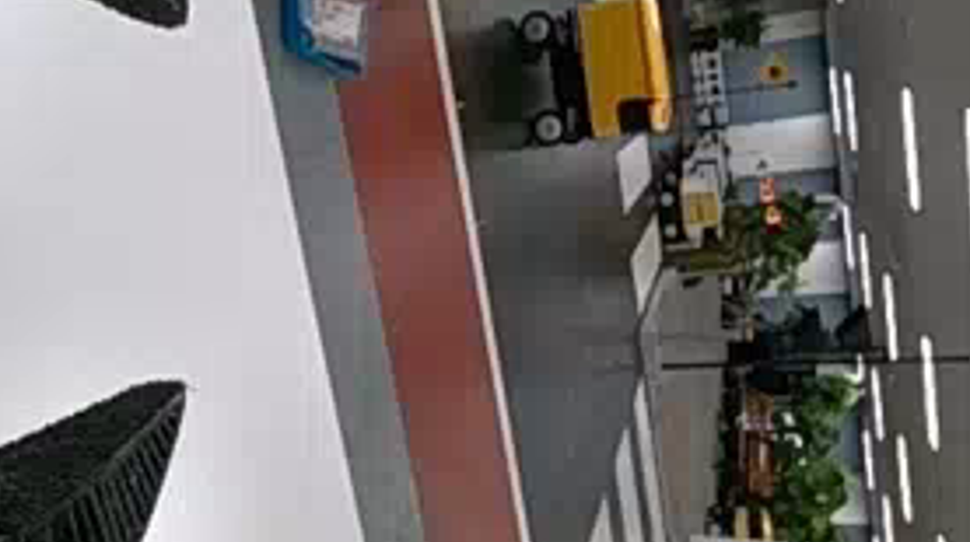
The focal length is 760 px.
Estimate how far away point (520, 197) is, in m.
3.902
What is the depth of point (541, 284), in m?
4.076
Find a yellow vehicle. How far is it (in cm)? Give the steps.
Position in the image: (600, 40)
Opposite edges: (588, 5), (604, 133)
Size in pixels = √((604 - 588)² + (133 - 5)²) = 129 px
True size ≈ 68.1 cm
Distance from the camera = focal length · true size / size in pixels = 760 · 68.1 / 129 = 401.2 cm
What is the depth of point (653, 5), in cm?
394.4
